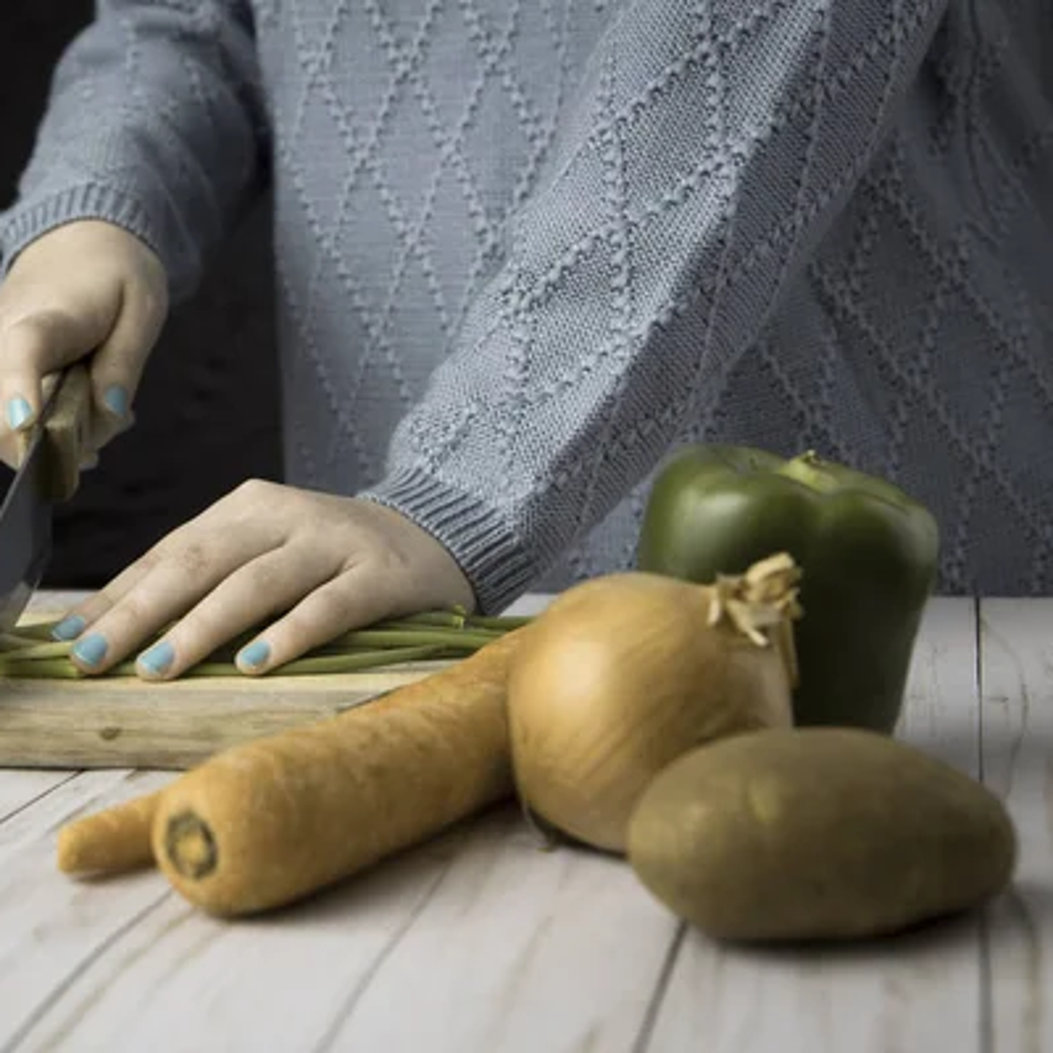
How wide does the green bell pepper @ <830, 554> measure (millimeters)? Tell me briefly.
Maybe 79 mm.
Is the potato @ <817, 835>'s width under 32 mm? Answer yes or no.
No.
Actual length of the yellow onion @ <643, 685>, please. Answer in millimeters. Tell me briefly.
Probably 105 mm.
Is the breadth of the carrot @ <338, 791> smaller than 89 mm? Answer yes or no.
Yes.
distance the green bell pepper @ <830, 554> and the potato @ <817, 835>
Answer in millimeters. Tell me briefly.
approx 177 mm
